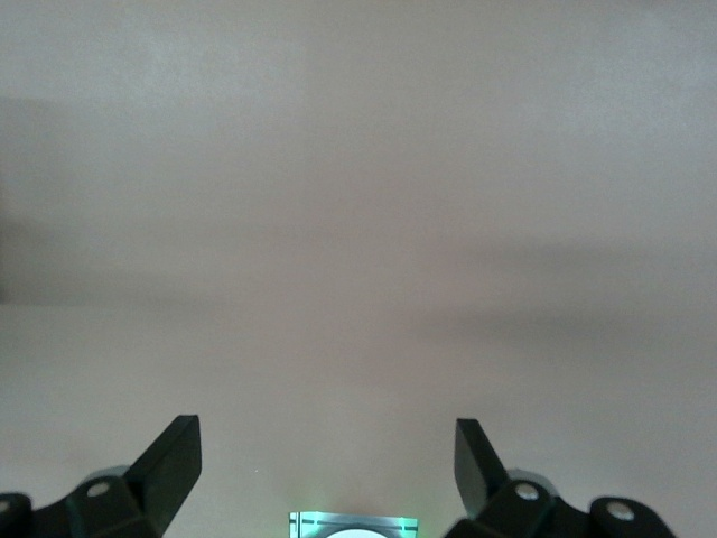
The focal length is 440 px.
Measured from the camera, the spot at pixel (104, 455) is 0.628 meters away.
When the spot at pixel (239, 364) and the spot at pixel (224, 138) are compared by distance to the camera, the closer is the spot at pixel (224, 138).
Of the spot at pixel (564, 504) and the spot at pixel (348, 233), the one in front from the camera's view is the spot at pixel (564, 504).
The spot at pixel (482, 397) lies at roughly 0.584 meters from the camera.
